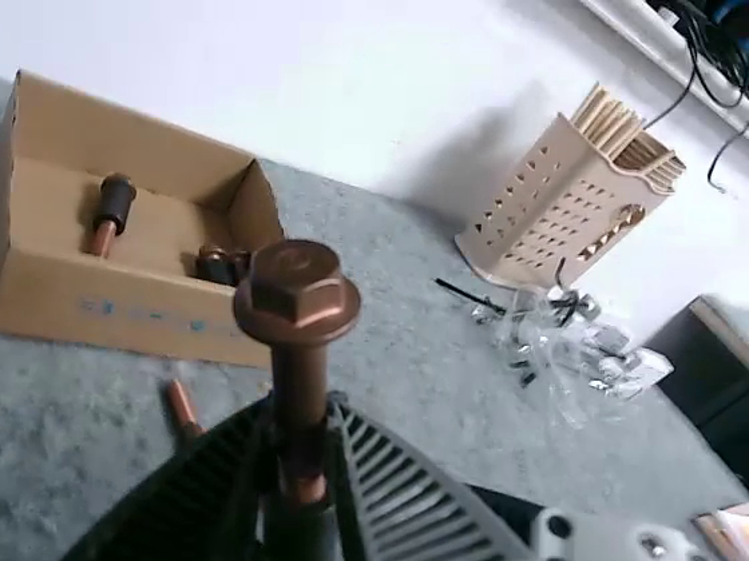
Measured end to end, the wooden holder is approximately 207 mm.
The wooden holder sits 543 mm from the camera.
The picture puts the copper bolt at a depth of 93 mm.
